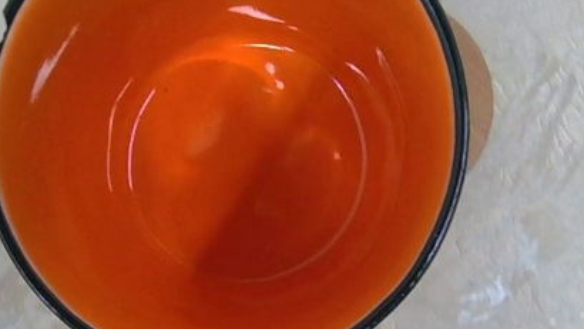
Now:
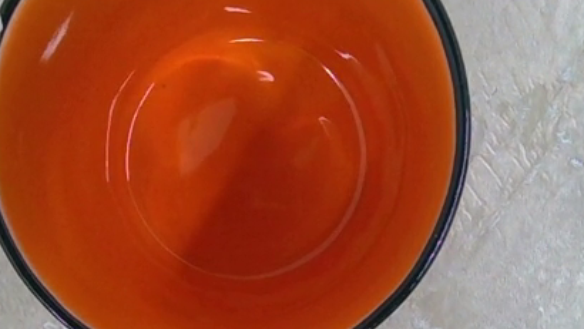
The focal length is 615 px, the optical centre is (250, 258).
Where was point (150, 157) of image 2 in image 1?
moved
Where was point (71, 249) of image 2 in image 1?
moved
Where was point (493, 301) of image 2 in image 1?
[582, 219]
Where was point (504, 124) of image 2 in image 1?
out of view
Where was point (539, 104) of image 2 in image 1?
out of view
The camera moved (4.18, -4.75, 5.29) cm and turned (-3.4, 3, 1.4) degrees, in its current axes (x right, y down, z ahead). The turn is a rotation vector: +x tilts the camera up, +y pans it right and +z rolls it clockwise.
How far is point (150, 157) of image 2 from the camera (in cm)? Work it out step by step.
In image 1: it moved, so can't triangulate
Estimated depth: about 15.2 cm
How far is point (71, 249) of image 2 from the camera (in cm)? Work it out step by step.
In image 1: it moved, so can't triangulate
Estimated depth: about 12.1 cm
